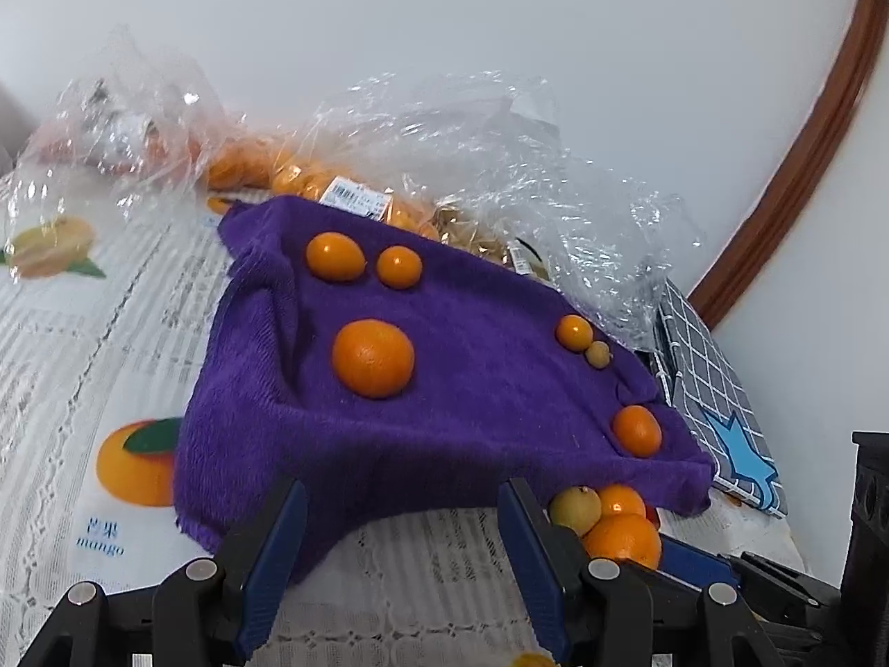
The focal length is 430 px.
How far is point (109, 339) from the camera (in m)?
0.166
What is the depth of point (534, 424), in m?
0.262
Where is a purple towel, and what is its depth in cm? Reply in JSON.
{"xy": [495, 401], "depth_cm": 26.0}
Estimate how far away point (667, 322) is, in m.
0.436
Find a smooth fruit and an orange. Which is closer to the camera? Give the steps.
Smooth fruit: pixel (333, 257), depth: about 26.4 cm
Orange: pixel (372, 355), depth: about 19.9 cm
Comparison: 19.9 < 26.4
Closer to the camera: orange
